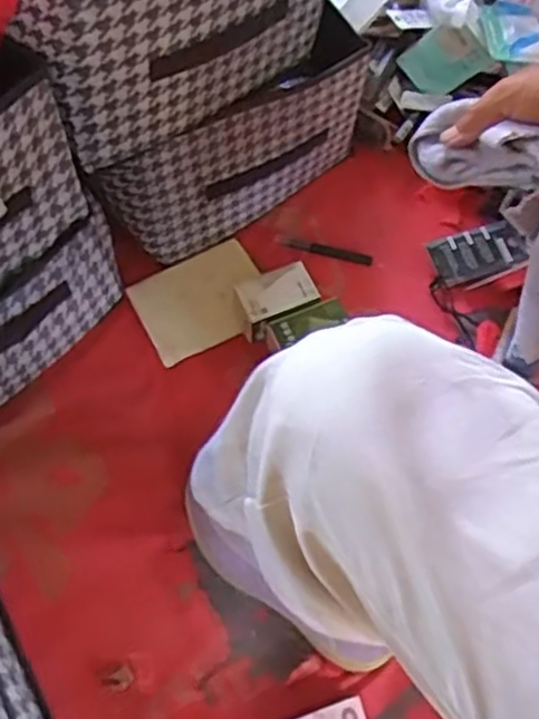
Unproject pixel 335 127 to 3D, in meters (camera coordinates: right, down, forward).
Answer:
(0.074, -0.263, 0.842)

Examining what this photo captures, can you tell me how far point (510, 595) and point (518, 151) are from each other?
317 mm

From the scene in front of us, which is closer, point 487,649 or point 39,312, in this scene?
point 487,649

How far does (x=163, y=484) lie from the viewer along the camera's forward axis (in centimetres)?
76.1

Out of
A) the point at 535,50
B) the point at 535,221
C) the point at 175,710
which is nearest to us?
the point at 535,221

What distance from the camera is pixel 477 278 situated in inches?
33.42

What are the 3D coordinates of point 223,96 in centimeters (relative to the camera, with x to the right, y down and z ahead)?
(-4.3, -24.9, 70.3)

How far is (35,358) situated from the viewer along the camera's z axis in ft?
2.56

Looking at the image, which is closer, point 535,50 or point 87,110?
point 87,110

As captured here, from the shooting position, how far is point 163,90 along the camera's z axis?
0.64 meters

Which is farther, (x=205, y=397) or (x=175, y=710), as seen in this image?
(x=205, y=397)

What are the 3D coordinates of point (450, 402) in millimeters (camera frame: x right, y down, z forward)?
(72, 17, 304)

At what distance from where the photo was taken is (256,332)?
0.81 m

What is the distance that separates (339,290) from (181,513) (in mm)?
301

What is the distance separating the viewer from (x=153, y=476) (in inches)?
30.14

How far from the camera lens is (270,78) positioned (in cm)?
74.8

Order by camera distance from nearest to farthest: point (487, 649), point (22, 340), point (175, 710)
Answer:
point (487, 649) → point (175, 710) → point (22, 340)

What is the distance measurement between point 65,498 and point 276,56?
0.48m

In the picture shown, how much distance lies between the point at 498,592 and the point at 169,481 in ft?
1.70

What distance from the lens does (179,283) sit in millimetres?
845

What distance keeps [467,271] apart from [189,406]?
34.3 centimetres

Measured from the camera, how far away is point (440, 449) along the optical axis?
0.962 ft

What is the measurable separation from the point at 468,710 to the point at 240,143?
1.947 ft
